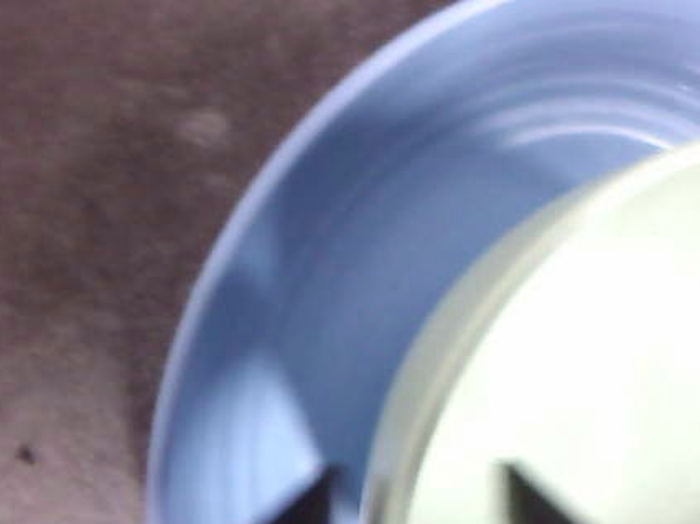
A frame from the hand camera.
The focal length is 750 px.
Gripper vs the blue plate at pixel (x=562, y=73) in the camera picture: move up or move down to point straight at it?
Up.
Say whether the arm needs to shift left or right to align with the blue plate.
Right.
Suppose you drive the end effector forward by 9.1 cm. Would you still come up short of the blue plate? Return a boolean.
False
